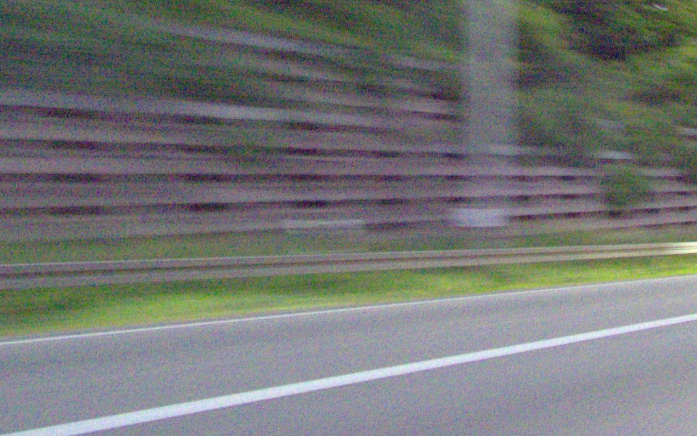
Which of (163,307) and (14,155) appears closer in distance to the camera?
(163,307)

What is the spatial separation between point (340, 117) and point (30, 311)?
8711 mm

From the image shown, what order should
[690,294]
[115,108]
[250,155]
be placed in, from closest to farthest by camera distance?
1. [690,294]
2. [115,108]
3. [250,155]

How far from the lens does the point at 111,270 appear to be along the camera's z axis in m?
9.48

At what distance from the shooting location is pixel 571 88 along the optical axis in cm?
2340

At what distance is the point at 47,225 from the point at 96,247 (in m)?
1.35

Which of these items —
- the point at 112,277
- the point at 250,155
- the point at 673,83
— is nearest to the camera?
the point at 112,277

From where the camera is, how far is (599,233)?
18.6 metres

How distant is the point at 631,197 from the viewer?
69.7 feet

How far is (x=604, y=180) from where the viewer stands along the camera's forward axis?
70.4ft

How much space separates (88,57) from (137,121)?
4.97ft

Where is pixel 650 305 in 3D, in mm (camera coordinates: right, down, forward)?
(4931, 1391, 9998)

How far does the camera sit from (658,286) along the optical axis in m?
12.9

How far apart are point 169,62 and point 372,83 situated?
5080 millimetres

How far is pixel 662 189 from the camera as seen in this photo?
76.2 ft

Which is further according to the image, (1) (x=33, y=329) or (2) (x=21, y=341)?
(1) (x=33, y=329)

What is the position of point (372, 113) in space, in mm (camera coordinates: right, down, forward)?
(652, -2591, 16760)

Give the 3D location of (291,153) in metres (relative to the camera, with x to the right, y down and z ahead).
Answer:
(-1.30, -1.46, 15.69)

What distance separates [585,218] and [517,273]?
8.06 metres

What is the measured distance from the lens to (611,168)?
71.2 feet

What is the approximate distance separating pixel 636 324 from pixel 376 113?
992cm

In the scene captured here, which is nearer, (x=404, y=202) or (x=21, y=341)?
(x=21, y=341)

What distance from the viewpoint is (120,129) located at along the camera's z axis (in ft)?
44.4
